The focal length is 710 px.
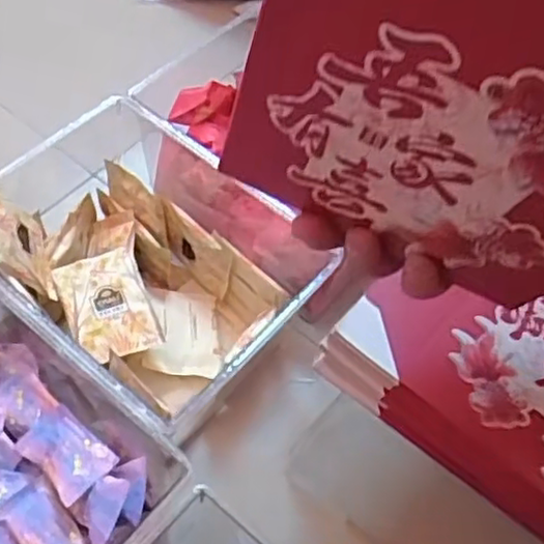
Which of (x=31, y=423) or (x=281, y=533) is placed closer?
(x=31, y=423)

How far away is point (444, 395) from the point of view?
438mm

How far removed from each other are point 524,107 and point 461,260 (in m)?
0.11

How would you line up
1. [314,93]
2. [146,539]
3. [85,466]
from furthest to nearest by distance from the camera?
1. [85,466]
2. [146,539]
3. [314,93]

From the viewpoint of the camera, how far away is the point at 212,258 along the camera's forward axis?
2.037ft

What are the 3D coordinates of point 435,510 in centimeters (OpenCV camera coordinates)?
(13.3, 19.6, 59.6)

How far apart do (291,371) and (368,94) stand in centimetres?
43.9

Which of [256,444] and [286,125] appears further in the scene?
[256,444]

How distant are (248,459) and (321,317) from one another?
0.15 metres

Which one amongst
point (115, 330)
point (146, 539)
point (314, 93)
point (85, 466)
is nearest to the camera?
point (314, 93)

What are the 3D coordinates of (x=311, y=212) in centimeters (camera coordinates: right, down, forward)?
(1.7, -2.6, 31.9)

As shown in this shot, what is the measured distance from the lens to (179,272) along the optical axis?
671 millimetres

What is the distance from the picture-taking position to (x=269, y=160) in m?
0.29

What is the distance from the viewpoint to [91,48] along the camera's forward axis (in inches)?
39.29

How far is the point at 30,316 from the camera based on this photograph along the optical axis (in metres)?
0.48

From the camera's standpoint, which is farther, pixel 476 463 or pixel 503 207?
pixel 476 463

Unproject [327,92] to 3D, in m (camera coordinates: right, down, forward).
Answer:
(0.019, -0.061, 0.245)

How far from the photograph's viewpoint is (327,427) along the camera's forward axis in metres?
0.61

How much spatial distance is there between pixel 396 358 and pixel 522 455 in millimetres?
89

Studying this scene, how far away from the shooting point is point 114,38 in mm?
990

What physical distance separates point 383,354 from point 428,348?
31 mm

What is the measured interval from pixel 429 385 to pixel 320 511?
208 mm

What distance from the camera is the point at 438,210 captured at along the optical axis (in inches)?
10.93
